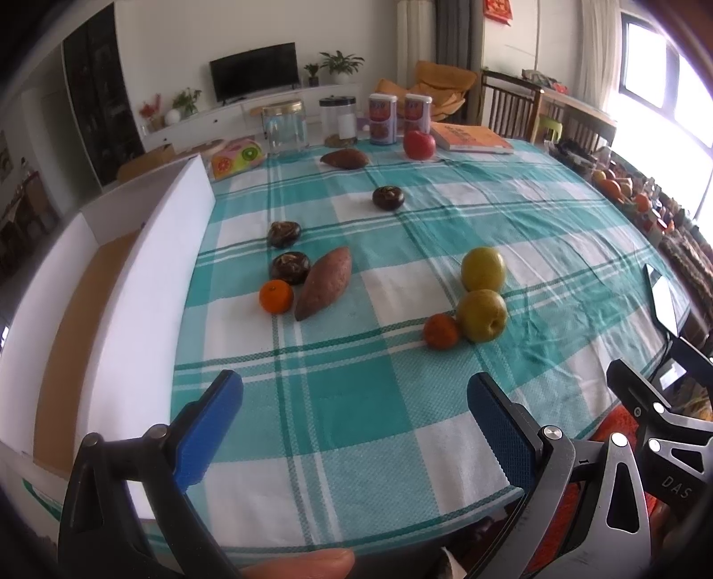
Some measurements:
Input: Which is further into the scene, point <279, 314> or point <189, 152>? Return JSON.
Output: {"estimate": "point <189, 152>"}
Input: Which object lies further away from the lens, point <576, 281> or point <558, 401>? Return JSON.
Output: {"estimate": "point <576, 281>"}
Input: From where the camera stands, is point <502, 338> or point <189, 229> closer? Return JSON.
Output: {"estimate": "point <502, 338>"}
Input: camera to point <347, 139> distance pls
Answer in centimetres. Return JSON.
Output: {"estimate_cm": 54.9}
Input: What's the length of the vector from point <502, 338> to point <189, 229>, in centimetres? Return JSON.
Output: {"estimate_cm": 39.5}
